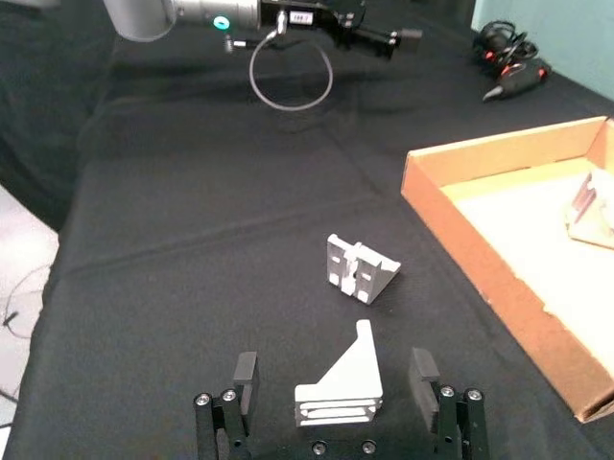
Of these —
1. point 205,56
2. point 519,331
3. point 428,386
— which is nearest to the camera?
point 428,386

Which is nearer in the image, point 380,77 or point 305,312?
point 305,312

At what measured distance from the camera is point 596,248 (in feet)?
0.90

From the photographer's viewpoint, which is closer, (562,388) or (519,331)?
(562,388)

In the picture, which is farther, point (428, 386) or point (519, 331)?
point (519, 331)

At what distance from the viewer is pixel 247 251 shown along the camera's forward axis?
0.902 ft

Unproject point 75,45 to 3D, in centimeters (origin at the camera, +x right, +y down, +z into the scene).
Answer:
(-48.5, -39.0, 78.6)

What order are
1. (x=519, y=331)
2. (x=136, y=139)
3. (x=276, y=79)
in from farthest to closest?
(x=276, y=79) → (x=136, y=139) → (x=519, y=331)

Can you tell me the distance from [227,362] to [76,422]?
0.262 ft

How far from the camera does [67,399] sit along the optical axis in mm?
200

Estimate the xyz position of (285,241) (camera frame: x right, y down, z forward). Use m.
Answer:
(-0.016, 0.008, 0.282)

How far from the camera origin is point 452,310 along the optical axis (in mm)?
239

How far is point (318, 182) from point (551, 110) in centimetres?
30.4

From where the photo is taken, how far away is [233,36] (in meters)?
0.39

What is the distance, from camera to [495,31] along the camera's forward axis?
491 mm

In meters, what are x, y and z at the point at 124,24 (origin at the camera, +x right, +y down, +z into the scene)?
(-0.167, -0.190, 0.344)

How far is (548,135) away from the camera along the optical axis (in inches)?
12.90

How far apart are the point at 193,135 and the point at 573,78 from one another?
2.647 feet

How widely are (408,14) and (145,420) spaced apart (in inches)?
29.80

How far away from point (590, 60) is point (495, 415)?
2.738 feet

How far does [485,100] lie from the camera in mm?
448

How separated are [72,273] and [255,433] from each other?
17.1cm

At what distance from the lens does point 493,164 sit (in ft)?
1.08
